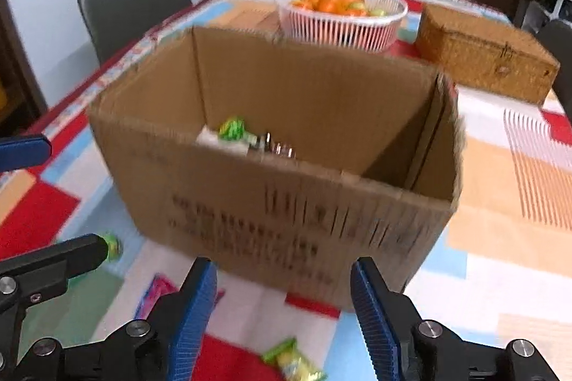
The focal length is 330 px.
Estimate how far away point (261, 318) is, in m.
0.25
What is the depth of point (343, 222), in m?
0.16
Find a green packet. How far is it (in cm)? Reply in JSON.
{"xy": [300, 374], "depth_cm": 20.7}
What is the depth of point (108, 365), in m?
0.06
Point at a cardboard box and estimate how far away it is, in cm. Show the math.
Location: (310, 95)
Endpoints: (251, 279), (293, 42)
Apparent size = √((293 − 251)² + (279 − 42)²) = 241 px
True size ≈ 19.5 cm
Depth = focal length × true size / apparent size = 330 × 19.5 / 241 = 26.7 cm
